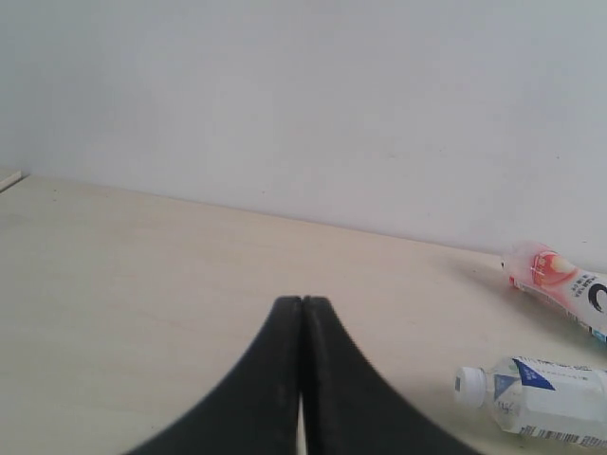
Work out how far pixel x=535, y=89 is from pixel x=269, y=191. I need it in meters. Approximately 0.384 m.
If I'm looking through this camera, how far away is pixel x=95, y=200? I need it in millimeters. Approximately 659 mm.
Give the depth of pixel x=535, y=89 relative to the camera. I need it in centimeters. Approximately 61.3 cm.
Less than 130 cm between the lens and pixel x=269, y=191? Yep.
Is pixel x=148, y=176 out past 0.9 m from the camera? Nope.
